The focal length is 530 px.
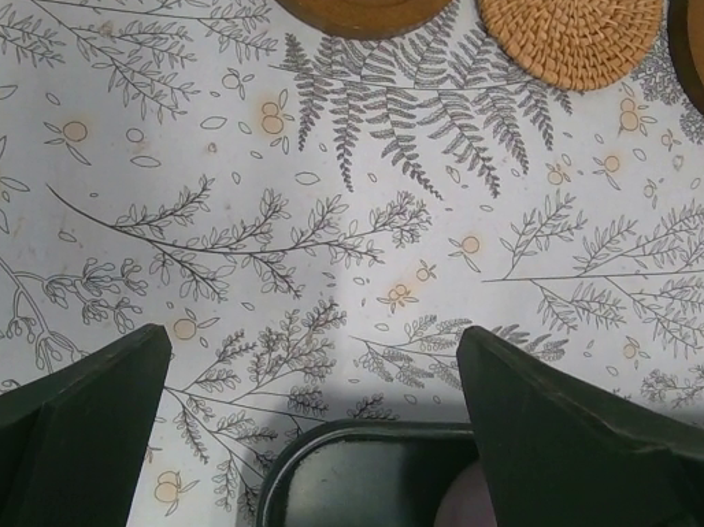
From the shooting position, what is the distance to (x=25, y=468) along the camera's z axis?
75 mm

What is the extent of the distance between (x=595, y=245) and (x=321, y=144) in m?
0.147

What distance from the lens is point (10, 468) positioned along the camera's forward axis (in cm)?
7.2

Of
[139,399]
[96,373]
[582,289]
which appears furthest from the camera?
[582,289]

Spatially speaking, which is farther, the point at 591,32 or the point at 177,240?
the point at 591,32

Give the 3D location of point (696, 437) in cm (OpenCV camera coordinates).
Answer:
(4.9, 2.5, 7.7)

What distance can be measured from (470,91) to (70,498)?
22.6cm

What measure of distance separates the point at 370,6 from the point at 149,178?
117mm

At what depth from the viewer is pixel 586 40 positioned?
259mm

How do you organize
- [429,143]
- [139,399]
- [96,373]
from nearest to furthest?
[96,373] < [139,399] < [429,143]

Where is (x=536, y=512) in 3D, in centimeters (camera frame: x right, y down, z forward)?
(3.4, 4.6, 9.9)

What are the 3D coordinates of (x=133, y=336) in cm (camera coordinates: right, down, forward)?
(-5.4, 1.8, 12.9)

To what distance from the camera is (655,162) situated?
0.280 meters

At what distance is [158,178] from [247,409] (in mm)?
104

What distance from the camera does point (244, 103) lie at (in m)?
0.221

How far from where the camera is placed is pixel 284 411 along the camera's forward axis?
230 millimetres

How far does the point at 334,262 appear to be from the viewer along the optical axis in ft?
0.769

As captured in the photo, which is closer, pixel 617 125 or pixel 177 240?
pixel 177 240

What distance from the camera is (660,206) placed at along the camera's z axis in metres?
0.282

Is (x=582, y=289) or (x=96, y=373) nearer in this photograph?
(x=96, y=373)

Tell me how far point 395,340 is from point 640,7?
0.201 metres

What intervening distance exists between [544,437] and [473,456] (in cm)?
17.1

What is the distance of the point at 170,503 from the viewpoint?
21.8 centimetres
